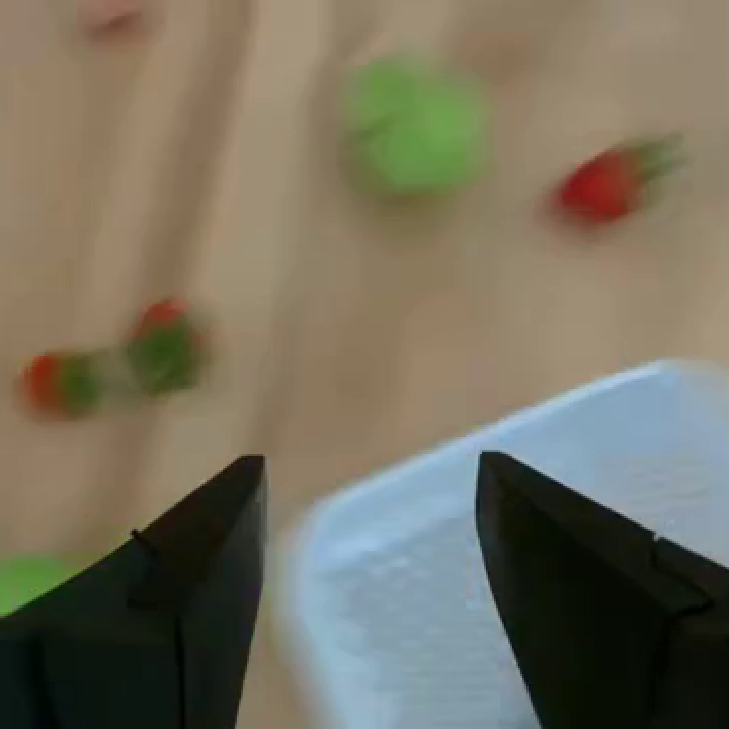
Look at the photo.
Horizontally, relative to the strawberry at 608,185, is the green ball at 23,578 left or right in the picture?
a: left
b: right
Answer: a: left
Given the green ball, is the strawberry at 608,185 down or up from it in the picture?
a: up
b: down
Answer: a: up
